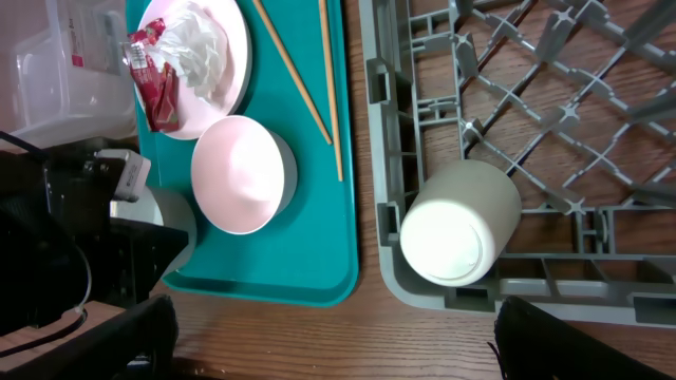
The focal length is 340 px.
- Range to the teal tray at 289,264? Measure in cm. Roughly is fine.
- 38 centimetres
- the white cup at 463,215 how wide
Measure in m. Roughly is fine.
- 0.06 metres
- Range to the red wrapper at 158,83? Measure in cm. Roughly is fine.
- 41 centimetres
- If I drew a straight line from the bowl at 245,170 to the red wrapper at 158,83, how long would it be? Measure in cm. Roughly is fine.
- 16 centimetres
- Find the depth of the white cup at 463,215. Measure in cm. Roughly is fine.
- 19 centimetres
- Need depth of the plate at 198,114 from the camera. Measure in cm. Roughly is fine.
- 42 centimetres
